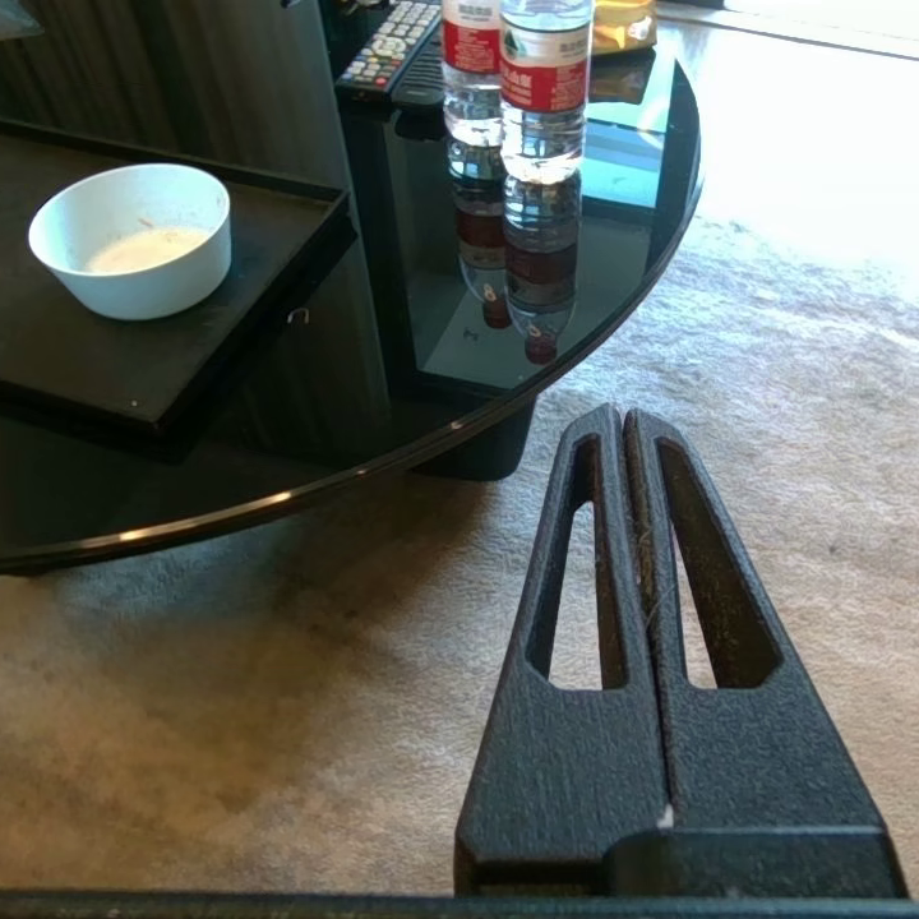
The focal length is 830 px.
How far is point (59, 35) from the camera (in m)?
0.78
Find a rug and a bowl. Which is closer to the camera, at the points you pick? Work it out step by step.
Rug: at (183, 716), depth ≈ 80.2 cm
Bowl: at (132, 227), depth ≈ 56.7 cm
Comparison: 56.7 < 80.2
Closer to the camera: bowl
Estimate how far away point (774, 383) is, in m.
1.12
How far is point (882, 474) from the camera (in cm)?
101.8
